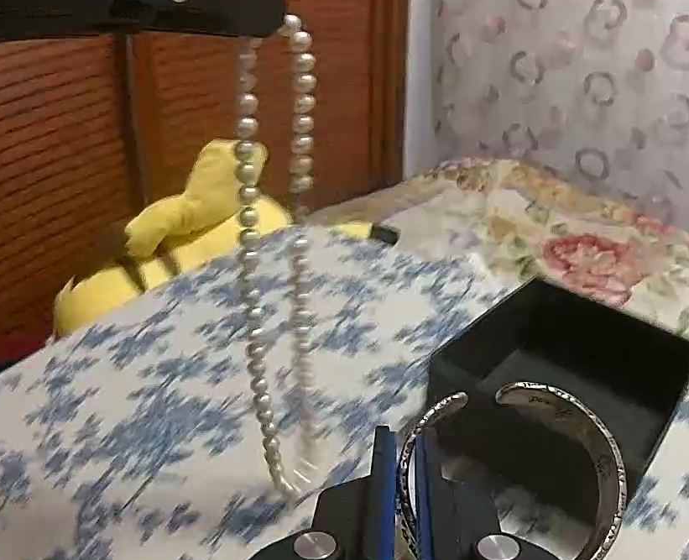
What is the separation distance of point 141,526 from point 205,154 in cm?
54.9

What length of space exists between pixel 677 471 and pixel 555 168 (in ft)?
6.63

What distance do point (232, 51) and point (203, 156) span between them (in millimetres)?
396

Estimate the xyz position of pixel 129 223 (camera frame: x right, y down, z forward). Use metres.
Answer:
(-0.284, -0.077, 0.639)

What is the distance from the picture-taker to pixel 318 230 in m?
0.56

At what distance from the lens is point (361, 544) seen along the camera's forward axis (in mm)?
80

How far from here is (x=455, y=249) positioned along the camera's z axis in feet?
3.50

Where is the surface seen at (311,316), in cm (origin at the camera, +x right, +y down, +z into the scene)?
(-2.6, 2.9, 41.1)

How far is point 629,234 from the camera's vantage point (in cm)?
117.2

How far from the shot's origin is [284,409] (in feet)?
1.05

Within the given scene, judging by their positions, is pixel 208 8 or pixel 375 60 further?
pixel 375 60

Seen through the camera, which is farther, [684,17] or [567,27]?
[567,27]

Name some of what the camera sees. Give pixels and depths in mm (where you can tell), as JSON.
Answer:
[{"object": "silver cuff bracelet", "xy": [593, 473]}, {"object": "pearl necklace", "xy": [248, 218]}, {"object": "open black box", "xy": [564, 373], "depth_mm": 331}]

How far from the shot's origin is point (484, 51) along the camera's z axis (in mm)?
2034

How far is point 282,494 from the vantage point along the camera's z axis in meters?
0.26

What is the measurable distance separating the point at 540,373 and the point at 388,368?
10.6 centimetres

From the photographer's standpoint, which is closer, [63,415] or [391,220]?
[63,415]

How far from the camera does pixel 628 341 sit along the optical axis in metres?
0.30
